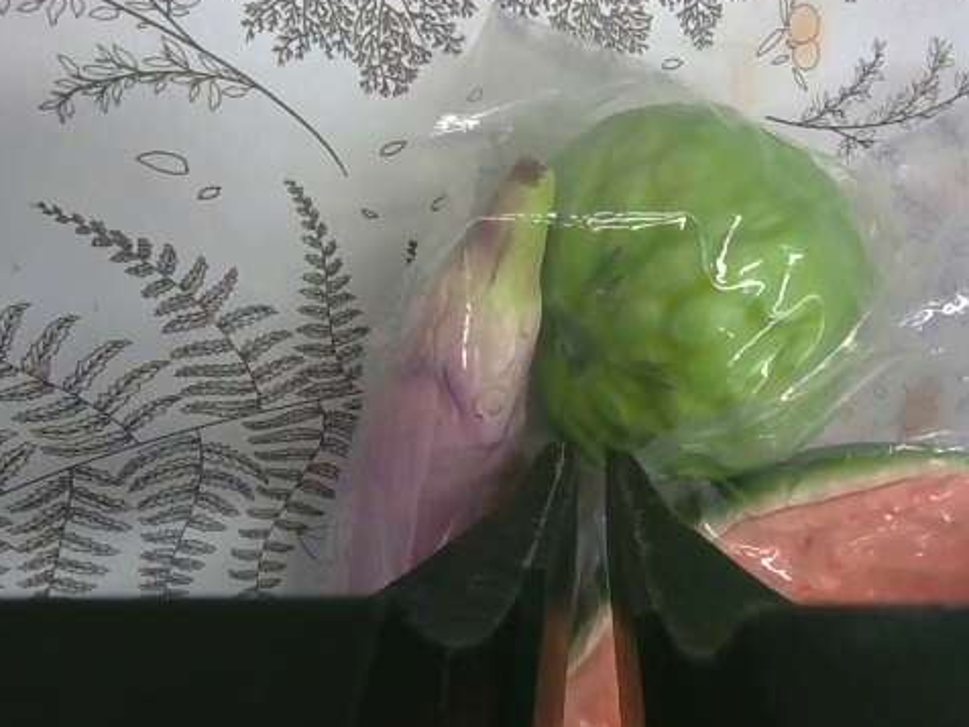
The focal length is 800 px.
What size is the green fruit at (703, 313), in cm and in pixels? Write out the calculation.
Real span: about 6.7 cm
Opposite edges: (688, 472), (723, 111)
Apparent span = sqrt((723 - 688)^2 + (472 - 111)^2) = 363 px
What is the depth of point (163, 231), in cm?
15.4
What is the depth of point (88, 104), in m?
0.142
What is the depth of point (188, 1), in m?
0.145
